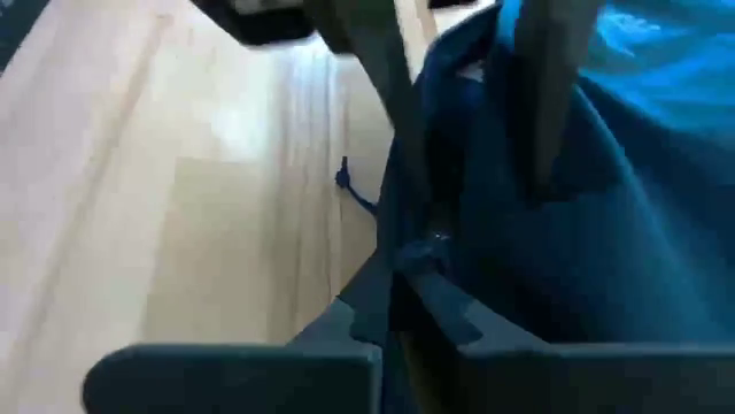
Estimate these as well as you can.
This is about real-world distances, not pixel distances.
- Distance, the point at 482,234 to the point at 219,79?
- About 22.9 centimetres
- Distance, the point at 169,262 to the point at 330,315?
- About 16.0 centimetres
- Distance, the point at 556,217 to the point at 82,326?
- About 20.6 centimetres
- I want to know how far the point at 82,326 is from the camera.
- About 17.1 centimetres
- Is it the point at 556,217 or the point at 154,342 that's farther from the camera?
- The point at 154,342
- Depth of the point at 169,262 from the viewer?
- About 19.4 centimetres
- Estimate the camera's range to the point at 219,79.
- About 26.9 centimetres
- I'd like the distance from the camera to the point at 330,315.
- About 6.7 centimetres
